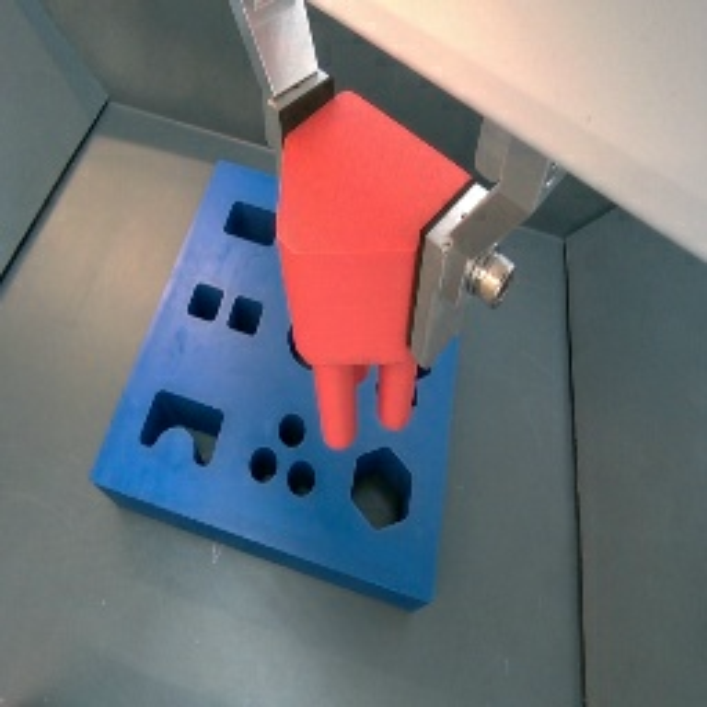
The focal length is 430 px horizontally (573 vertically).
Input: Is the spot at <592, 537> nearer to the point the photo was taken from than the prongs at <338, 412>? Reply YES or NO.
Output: NO
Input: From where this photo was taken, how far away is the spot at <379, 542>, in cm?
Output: 27.8
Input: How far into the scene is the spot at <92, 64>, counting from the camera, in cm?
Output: 45.2
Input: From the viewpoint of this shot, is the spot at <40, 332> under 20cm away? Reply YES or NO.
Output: NO
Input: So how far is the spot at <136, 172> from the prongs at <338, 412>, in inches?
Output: 14.6
